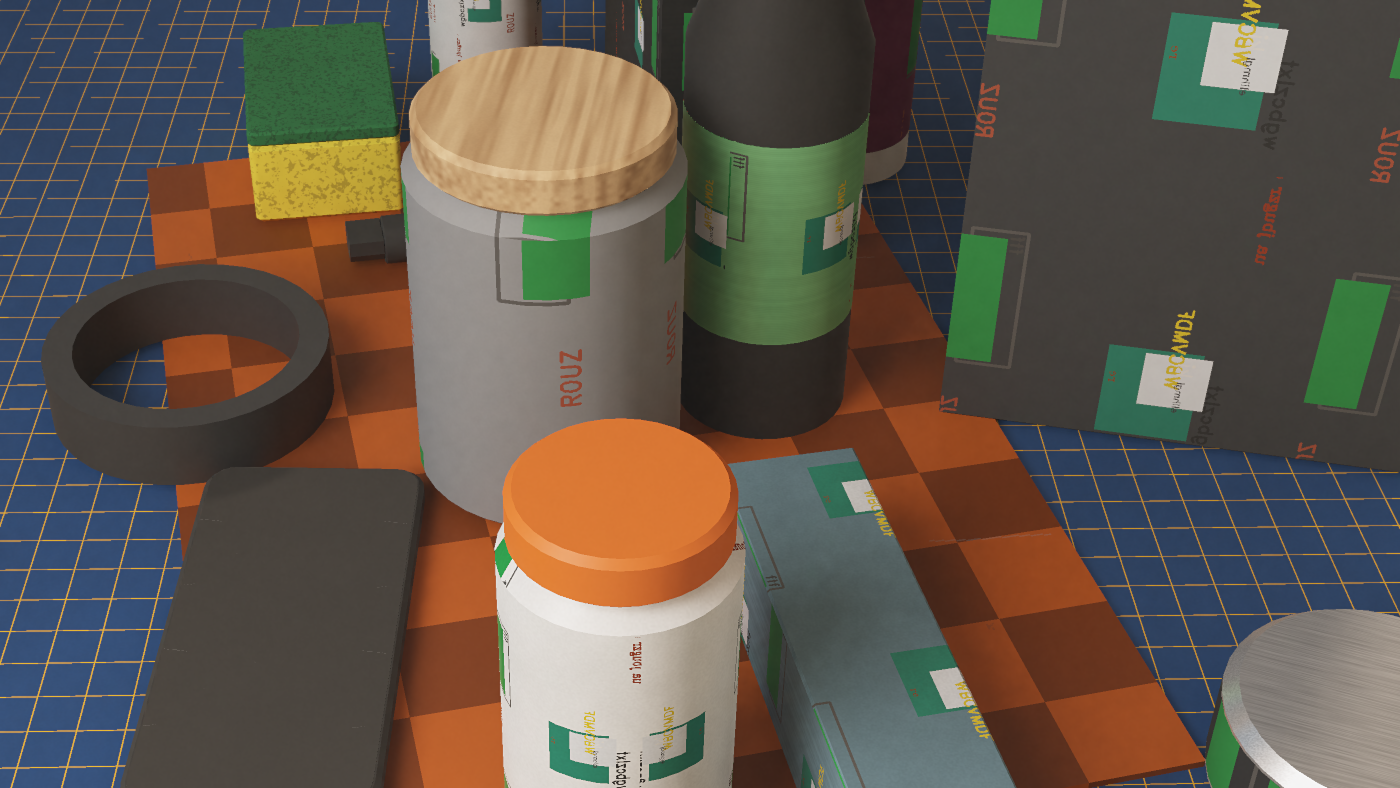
Estimate the roll of tape's real width, not how big it looks in the image. (Unit: meters) Round it.
0.09 m
Which of the roll of tape and the sponge @ (321, 121) is at the front, depth-wise?
The roll of tape
